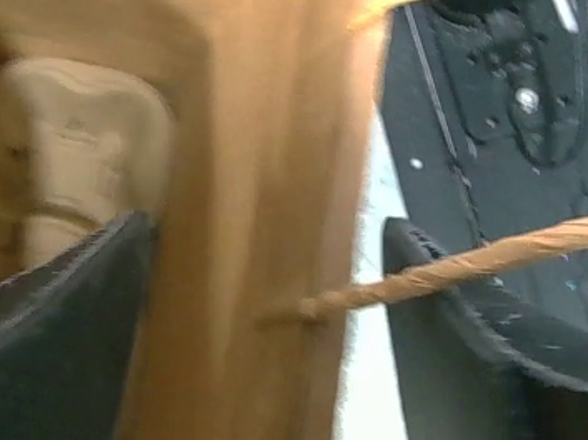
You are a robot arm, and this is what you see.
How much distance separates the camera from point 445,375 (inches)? 3.9 in
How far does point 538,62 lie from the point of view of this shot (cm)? 36.5 cm
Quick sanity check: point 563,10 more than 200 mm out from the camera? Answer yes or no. yes
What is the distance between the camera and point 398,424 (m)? 0.361 m
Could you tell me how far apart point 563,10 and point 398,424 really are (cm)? 25.0 cm
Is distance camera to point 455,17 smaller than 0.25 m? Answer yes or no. no
